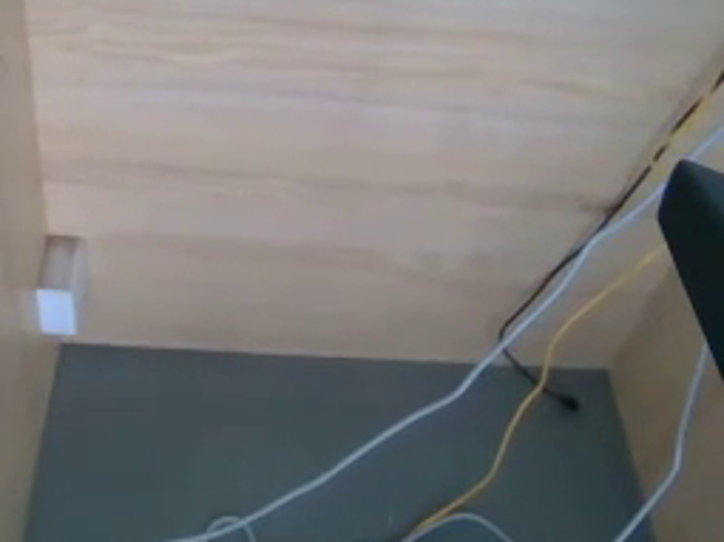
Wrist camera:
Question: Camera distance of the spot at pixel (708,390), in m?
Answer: About 1.140 m.

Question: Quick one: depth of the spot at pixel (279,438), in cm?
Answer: About 119.3 cm.

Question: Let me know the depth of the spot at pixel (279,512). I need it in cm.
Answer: About 113.9 cm.

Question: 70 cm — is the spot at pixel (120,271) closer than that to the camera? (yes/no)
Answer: No.

